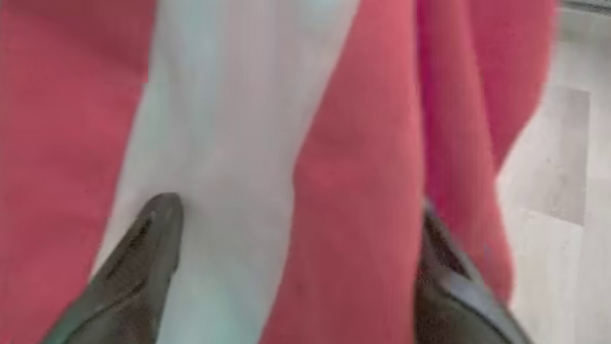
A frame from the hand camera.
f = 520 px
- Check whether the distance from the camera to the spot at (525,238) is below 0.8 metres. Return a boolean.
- False
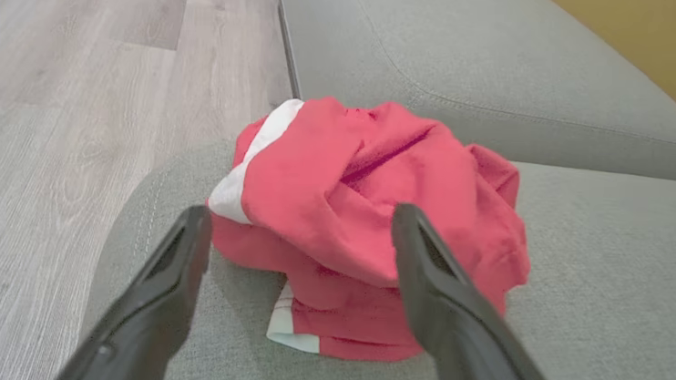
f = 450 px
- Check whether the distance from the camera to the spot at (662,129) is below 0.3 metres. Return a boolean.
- False
